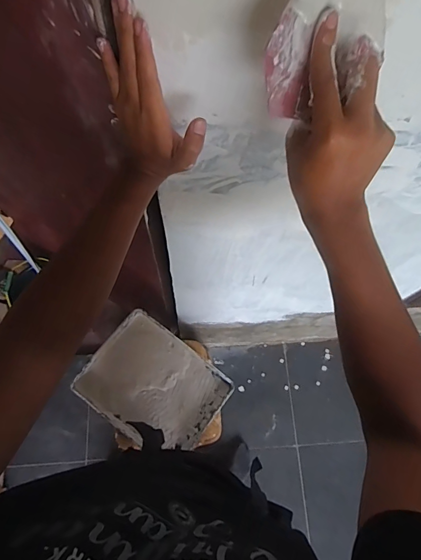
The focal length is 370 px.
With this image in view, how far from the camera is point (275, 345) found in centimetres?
152.5

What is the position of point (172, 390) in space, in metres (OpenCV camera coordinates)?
(-0.104, 0.302, 1.021)

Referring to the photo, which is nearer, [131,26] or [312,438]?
[131,26]

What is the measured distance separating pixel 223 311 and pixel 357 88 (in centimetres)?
88.6

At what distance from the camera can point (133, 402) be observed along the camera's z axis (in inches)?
39.19

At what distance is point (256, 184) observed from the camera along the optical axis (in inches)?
20.69

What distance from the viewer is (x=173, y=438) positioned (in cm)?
97.7

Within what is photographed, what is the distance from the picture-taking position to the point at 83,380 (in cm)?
98.1

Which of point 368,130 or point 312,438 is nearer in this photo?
point 368,130

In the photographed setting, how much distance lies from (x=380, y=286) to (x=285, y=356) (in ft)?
3.943

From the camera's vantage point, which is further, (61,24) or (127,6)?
(61,24)

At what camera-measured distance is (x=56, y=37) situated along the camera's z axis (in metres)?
0.372

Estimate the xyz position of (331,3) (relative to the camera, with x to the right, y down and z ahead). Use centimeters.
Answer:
(8.6, -19.7, 26.5)

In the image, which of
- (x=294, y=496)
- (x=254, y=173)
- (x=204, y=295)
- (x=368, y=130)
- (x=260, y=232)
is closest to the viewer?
(x=368, y=130)

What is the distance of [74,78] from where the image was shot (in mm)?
409

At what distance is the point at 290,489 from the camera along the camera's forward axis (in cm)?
132.7

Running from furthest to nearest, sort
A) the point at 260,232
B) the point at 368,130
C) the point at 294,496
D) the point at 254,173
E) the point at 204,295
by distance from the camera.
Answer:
the point at 294,496 > the point at 204,295 > the point at 260,232 > the point at 254,173 > the point at 368,130

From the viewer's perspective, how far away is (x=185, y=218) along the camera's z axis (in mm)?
602

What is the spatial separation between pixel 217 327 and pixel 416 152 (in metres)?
0.882

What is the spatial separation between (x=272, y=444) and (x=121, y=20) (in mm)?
1393

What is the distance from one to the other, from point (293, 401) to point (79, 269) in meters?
1.241

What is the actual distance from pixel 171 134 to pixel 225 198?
20.0cm

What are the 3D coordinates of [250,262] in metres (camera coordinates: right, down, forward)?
(0.082, -0.037, 0.775)
